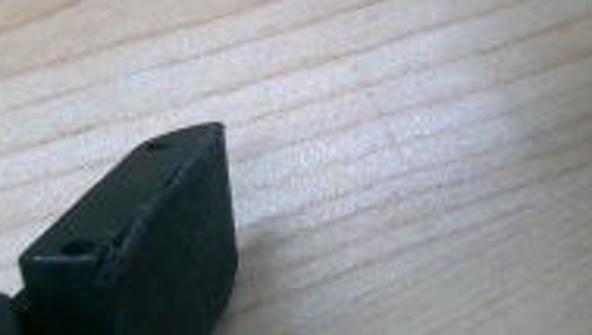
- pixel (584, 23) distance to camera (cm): 11.9
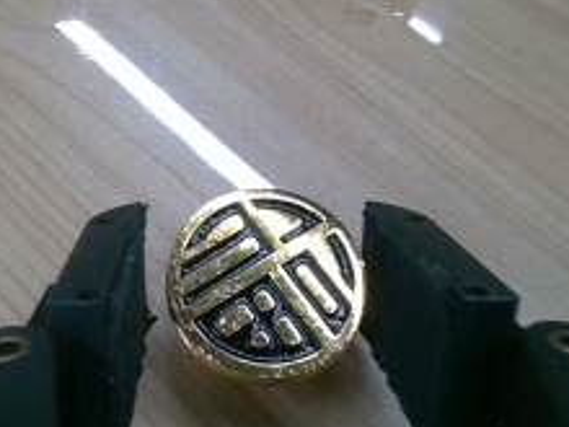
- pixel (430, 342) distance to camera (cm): 7.5
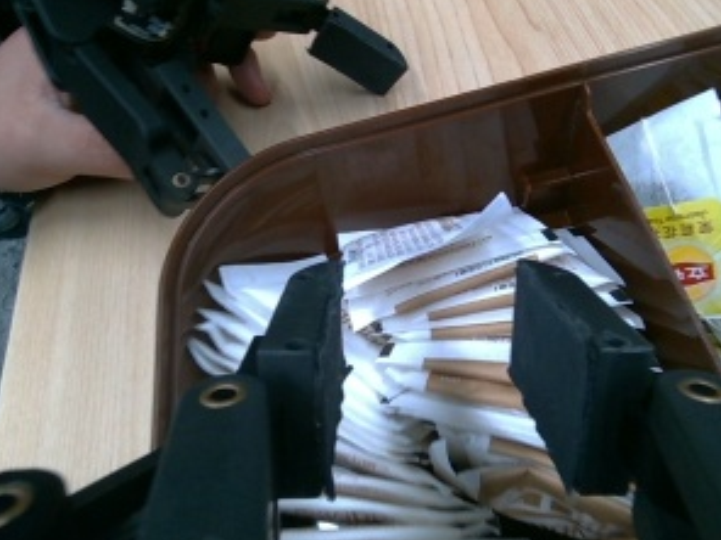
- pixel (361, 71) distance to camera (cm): 23.9
